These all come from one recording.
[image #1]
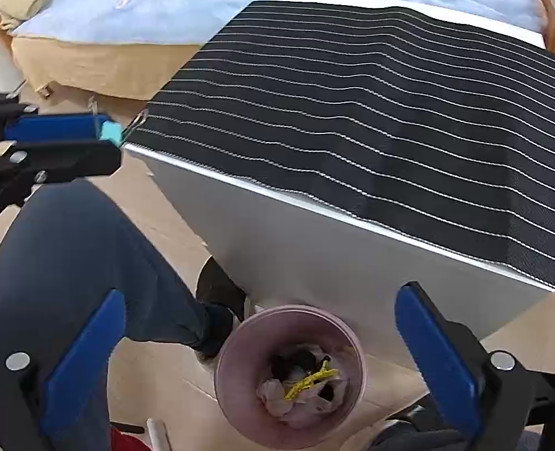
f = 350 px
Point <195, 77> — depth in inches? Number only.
14.1

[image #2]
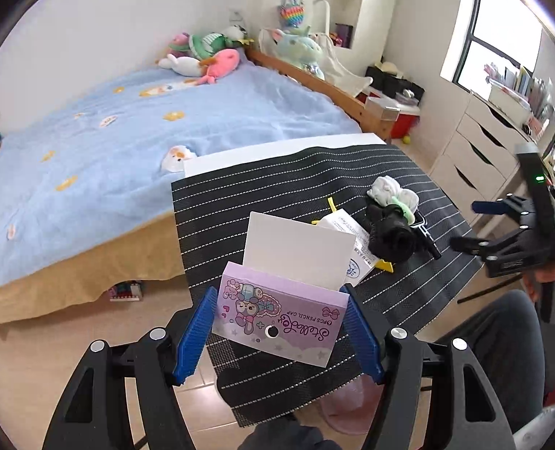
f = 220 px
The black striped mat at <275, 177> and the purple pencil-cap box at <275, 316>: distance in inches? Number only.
9.0

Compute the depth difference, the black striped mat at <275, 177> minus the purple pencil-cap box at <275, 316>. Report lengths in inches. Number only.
7.9

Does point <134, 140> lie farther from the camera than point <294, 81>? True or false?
False.

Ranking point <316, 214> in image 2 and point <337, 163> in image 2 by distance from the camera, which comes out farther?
point <337, 163> in image 2

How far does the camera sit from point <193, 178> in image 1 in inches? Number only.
12.0

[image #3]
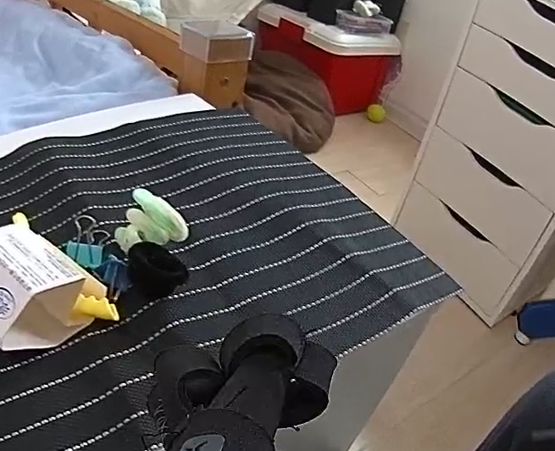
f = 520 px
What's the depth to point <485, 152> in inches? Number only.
40.1

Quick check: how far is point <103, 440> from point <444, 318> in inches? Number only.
38.9

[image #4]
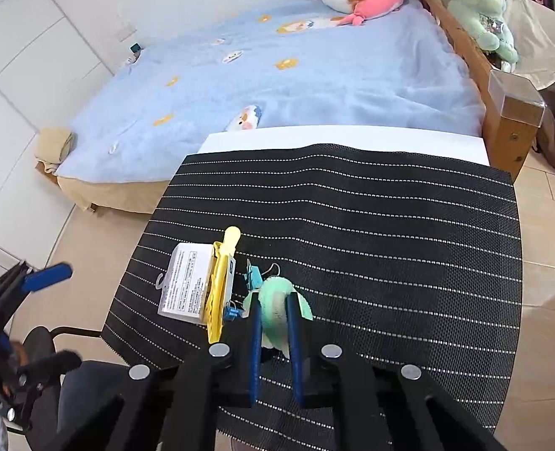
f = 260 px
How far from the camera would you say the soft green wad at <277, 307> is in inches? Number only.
4.4

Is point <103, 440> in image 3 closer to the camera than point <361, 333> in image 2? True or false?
False.

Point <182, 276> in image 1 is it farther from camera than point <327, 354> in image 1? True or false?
True.

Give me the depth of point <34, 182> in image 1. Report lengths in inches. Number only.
4.7

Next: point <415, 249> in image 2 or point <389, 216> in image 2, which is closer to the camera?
point <389, 216> in image 2

